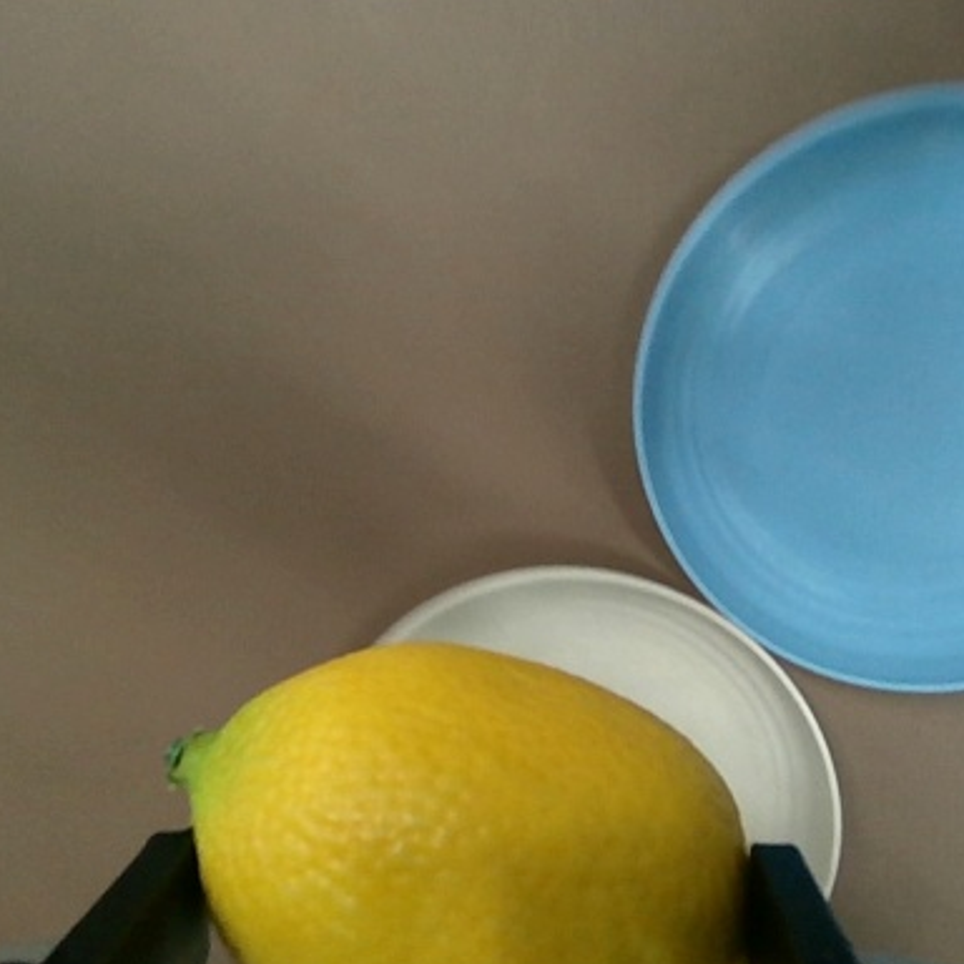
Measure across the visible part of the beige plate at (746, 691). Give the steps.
True span ≈ 16.0 cm
Edges: (465, 582), (840, 791)
Span in the image = sqrt((840 - 465)^2 + (791 - 582)^2) = 429 px
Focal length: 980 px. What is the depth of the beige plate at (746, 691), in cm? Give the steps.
Distance = focal length * true span / span in the image = 980 * 16.0 / 429 = 36.6 cm
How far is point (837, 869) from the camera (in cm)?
38.3
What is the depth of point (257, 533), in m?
0.388
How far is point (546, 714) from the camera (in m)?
0.139
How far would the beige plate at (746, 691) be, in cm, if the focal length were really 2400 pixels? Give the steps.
Distance = focal length * true span / span in the image = 2400 * 16.0 / 429 = 89.5 cm
